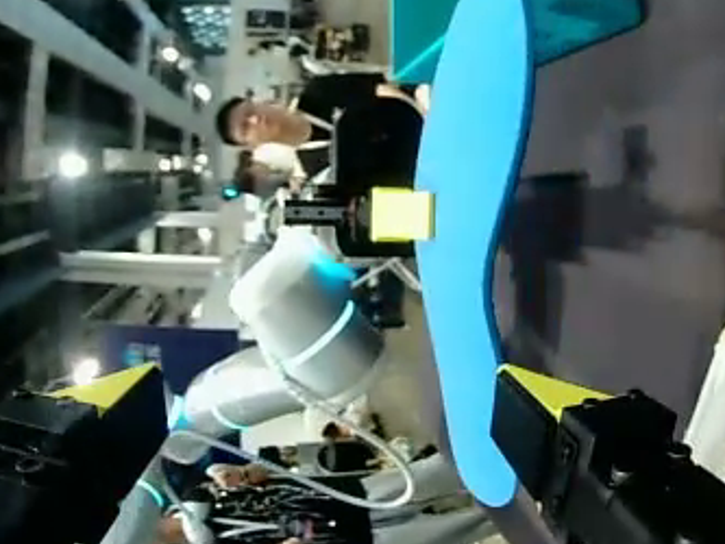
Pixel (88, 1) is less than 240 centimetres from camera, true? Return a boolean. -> false
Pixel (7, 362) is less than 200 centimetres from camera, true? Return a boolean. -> false
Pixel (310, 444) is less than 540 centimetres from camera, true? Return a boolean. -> true
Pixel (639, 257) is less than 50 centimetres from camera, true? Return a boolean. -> true
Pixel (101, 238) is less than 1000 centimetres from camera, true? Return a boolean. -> true
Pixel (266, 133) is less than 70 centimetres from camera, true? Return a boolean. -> false
